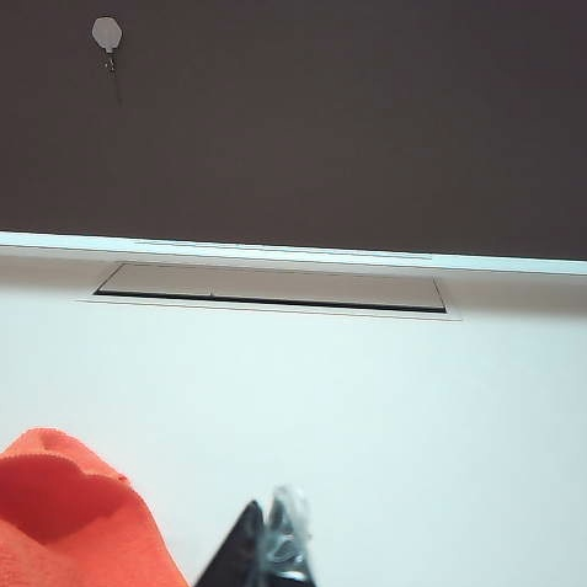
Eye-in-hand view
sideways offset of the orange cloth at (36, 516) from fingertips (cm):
left 13
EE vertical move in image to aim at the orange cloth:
down
